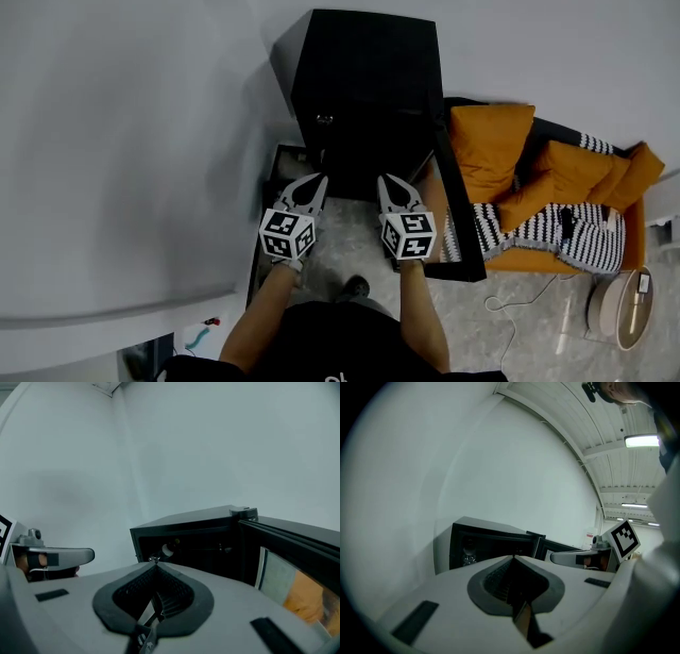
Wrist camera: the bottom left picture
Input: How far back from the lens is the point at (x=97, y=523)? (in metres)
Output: The point at (x=97, y=523) sits about 0.530 m away.
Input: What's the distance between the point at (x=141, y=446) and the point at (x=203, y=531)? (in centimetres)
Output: Straight line: 76.9 cm.
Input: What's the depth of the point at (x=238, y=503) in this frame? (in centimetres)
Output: Depth: 47.6 cm.
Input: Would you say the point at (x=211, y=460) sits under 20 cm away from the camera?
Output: no
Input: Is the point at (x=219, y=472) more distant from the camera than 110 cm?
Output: no
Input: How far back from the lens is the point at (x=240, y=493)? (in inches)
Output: Roughly 18.1 in from the viewpoint.
